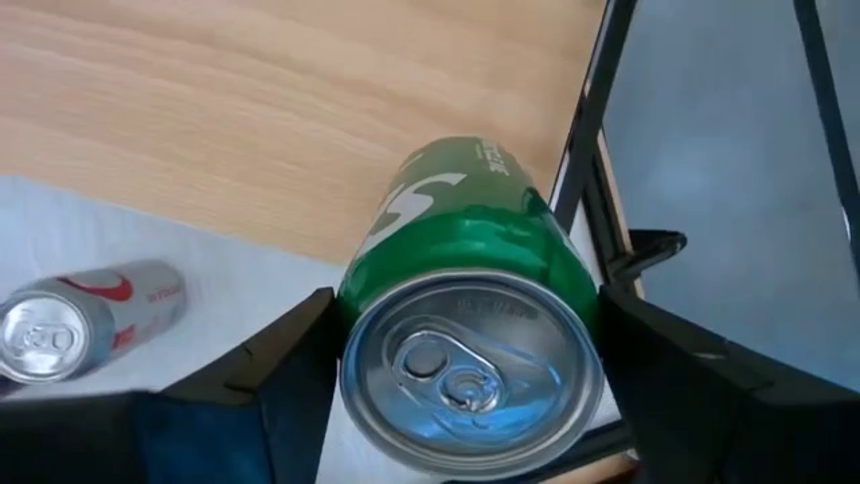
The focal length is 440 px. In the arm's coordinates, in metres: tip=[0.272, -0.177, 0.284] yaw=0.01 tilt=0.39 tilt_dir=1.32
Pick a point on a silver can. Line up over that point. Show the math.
Silver can: pixel (78, 316)
Going straight down, the gripper lands at: (472, 317)
Gap right in the image ≈ -0.199 m
Gap up in the image ≈ -0.023 m
Image right, in the arm's axes = (cos(yaw), sin(yaw)) = (cos(0.01), sin(0.01)) = (1.000, 0.010)
Image up, in the arm's axes = (-sin(yaw), cos(yaw)) = (-0.010, 1.000)
Move = gap right × image right + gap up × image up = -0.199 × (1.000, 0.010) + (-0.023) × (-0.010, 1.000) = (-0.199, -0.025) m
Target = tip + move = (0.272, -0.177) + (-0.199, -0.025) = (0.073, -0.202) m
Distance to move = √((-0.199)² + (-0.025)²) = 0.201 m
Lined up before the move (within 0.02 m)? 0.201 ≥ 0.02, so no
